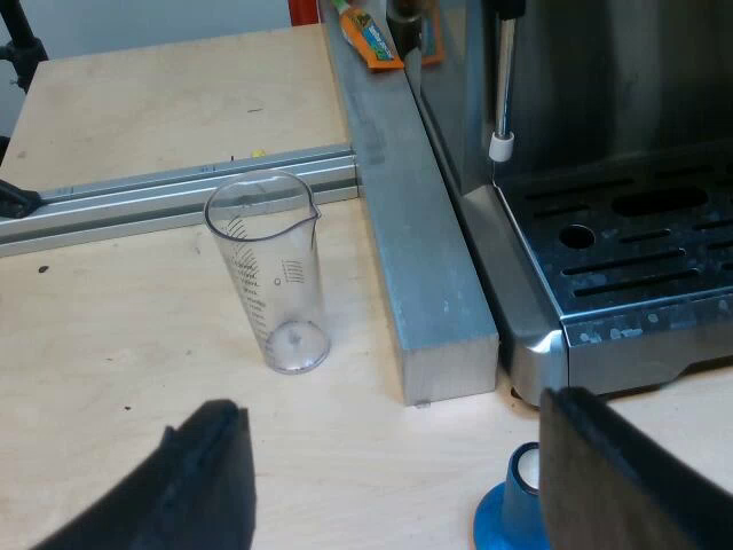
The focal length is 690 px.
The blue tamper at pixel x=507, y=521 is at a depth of 302 millimeters.
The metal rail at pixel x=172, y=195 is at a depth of 490 millimeters.
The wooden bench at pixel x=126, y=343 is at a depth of 431 millimeters.
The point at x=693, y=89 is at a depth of 399 millimeters.
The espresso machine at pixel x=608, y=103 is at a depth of 396 millimeters.
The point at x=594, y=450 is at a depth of 94 millimeters.
